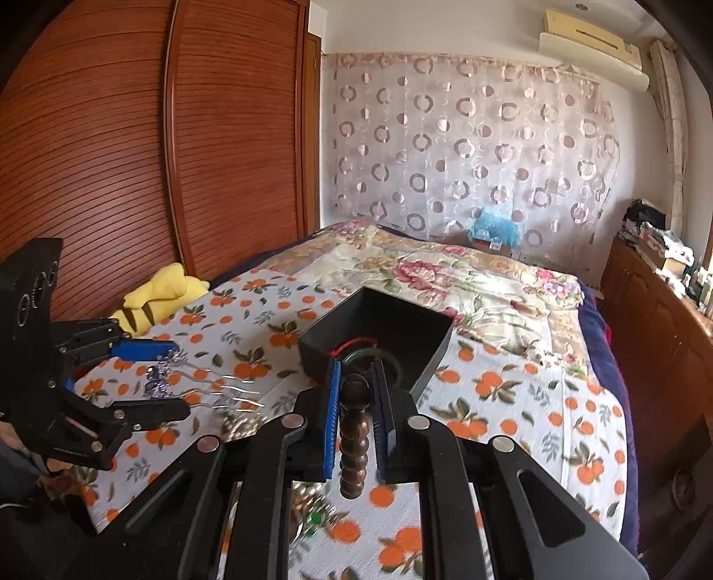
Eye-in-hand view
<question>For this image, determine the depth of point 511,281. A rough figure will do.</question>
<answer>Maybe 110 centimeters.</answer>
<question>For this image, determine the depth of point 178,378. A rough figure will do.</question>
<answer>Maybe 29 centimeters.</answer>
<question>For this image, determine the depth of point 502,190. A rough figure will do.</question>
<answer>Maybe 167 centimeters.</answer>
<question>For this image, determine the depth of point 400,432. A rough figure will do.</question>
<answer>Maybe 8 centimeters.</answer>
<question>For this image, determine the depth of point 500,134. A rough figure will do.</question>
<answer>Maybe 146 centimeters.</answer>
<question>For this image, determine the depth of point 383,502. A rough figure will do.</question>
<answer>Maybe 18 centimeters.</answer>
